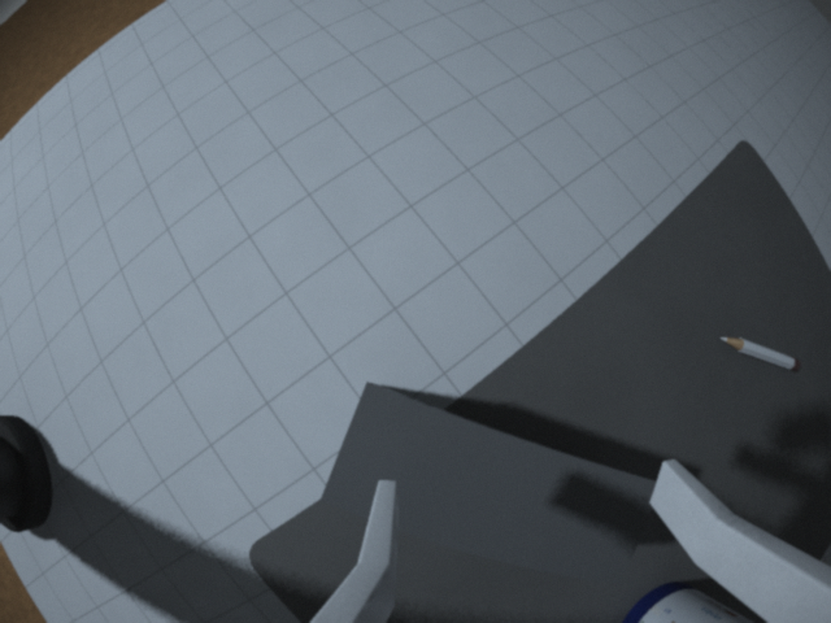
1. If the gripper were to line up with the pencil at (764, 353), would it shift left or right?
right
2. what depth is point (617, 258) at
0.23 meters
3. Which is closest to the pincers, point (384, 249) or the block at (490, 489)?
the block at (490, 489)
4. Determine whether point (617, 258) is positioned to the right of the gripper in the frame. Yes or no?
yes
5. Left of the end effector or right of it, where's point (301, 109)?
left
